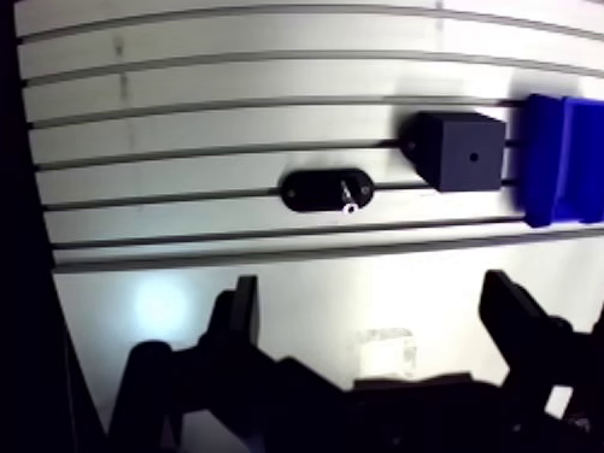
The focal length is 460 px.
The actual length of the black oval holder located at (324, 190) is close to 11 centimeters.
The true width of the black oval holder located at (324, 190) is 5 centimeters.
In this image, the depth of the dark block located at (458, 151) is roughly 44 centimeters.
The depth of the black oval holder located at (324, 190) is 50 centimeters.
